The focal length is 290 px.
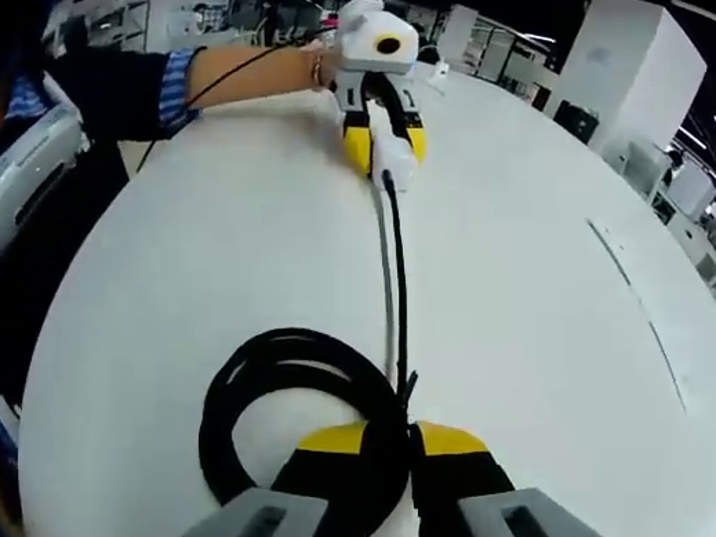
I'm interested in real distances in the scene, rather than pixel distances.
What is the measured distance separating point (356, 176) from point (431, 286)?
0.14m

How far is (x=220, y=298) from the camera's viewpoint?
159 mm

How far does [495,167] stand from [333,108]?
26.7 cm

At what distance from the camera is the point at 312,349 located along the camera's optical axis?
0.449 ft

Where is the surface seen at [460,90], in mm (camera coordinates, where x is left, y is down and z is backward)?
(-329, -631, -832)

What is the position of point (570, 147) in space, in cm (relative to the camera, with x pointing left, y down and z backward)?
(-66.3, -41.9, -69.7)

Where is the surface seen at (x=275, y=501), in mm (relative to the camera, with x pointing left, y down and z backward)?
(22, 55, -52)

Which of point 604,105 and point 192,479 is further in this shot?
point 604,105

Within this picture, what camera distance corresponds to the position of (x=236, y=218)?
0.21 meters

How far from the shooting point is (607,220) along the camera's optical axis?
351 mm

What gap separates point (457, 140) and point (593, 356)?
364 mm

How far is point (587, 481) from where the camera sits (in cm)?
9.7

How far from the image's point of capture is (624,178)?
1639mm

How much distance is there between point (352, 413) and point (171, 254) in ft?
0.53

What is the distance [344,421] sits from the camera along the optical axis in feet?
0.40

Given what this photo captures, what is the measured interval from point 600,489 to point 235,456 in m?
0.21

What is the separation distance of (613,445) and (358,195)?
28.5cm

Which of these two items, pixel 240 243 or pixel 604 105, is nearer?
pixel 240 243

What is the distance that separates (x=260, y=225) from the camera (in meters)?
0.21

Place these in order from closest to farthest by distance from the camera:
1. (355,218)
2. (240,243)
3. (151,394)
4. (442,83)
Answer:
(151,394) < (240,243) < (355,218) < (442,83)

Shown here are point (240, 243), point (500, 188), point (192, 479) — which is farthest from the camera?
point (500, 188)

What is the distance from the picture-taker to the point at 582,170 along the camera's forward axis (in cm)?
52.9

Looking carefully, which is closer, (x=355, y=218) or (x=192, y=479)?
(x=192, y=479)
